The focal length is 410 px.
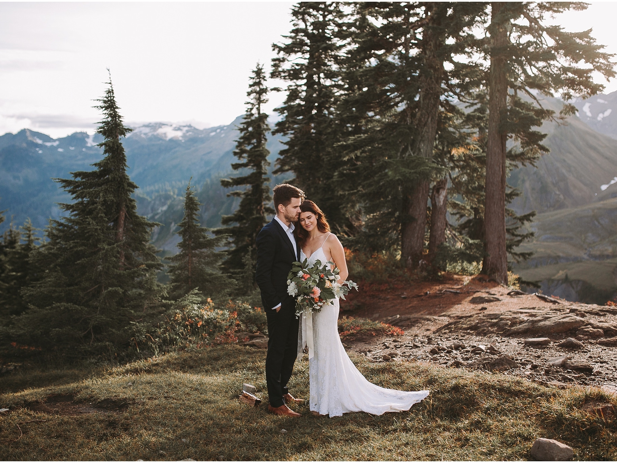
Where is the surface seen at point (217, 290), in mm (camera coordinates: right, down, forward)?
(-3499, 2292, 15659)

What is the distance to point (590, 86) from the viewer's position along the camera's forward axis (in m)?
12.5

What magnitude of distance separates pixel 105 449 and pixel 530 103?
51.7ft

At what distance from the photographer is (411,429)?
14.0 ft

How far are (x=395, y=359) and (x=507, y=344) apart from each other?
2050mm

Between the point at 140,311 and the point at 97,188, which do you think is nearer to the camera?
the point at 140,311

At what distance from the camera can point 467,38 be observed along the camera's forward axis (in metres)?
13.4

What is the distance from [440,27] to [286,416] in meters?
12.9

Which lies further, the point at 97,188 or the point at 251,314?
the point at 97,188

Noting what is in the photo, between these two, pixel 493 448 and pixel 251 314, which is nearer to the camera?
pixel 493 448

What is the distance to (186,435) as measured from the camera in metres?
4.37

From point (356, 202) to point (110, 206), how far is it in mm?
9625

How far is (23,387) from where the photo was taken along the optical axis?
284 inches

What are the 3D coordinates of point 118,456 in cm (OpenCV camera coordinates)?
(-183, 216, 391)

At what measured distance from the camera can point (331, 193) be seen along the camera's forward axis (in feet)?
62.9

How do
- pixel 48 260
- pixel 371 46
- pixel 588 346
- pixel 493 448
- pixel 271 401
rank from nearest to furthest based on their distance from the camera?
pixel 493 448, pixel 271 401, pixel 588 346, pixel 48 260, pixel 371 46

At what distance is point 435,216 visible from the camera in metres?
15.8

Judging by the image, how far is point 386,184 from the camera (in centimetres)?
1414

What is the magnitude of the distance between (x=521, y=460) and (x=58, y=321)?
400 inches

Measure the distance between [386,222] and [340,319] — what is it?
6.19m

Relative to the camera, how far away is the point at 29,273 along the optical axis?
15.9 m

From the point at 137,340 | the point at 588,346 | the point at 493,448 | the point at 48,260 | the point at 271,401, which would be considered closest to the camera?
the point at 493,448

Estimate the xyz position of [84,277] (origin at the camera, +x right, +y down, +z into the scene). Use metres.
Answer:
(-5.75, 1.17, 10.46)
